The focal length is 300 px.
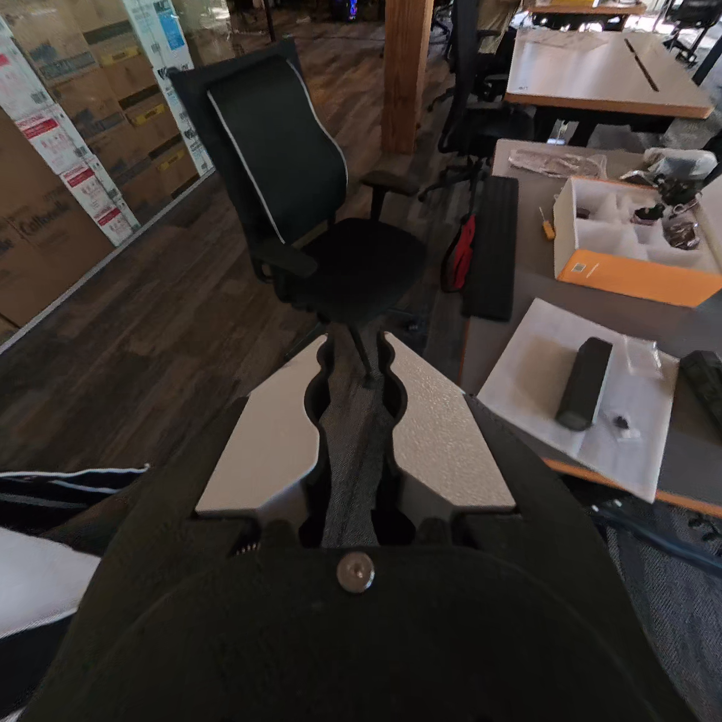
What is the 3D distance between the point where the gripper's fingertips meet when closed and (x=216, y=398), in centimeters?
137.8

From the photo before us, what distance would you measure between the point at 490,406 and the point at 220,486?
0.53 m

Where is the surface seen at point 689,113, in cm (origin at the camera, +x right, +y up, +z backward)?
(127.2, 96.1, -117.4)

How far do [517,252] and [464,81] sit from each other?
1.58m

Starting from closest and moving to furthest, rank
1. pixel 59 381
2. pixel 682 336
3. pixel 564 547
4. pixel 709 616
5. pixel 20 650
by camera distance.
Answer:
pixel 564 547 → pixel 20 650 → pixel 682 336 → pixel 709 616 → pixel 59 381

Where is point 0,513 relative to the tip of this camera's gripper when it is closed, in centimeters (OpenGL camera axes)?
(-56.0, -25.1, -31.9)

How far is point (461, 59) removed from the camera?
1593 millimetres

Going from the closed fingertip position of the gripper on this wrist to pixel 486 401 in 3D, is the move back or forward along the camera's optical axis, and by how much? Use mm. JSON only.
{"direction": "forward", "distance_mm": 384}

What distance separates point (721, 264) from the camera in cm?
62.0

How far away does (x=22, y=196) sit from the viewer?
4.861 feet

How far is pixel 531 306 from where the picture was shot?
66.7 cm

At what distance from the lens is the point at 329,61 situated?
173.24 inches

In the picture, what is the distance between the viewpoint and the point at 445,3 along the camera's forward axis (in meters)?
4.21

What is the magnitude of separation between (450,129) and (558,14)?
152.6 cm

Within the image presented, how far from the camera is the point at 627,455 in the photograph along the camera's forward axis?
0.48 metres

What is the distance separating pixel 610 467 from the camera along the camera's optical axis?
0.47 meters

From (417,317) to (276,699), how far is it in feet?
4.94

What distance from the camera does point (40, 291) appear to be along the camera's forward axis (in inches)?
64.39

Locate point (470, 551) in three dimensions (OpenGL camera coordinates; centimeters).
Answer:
(1.9, -3.3, -5.3)

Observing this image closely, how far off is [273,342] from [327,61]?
5.14 metres

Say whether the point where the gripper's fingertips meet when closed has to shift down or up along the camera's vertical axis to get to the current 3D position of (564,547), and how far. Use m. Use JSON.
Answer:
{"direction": "down", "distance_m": 0.048}

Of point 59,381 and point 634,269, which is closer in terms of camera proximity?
point 634,269

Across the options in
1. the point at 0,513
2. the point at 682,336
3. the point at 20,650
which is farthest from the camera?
the point at 682,336

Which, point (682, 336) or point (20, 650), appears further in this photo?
point (682, 336)

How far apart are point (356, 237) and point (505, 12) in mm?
2836

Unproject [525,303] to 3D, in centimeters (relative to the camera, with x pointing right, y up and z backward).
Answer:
(36.6, 12.8, -67.3)

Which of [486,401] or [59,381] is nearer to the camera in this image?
[486,401]
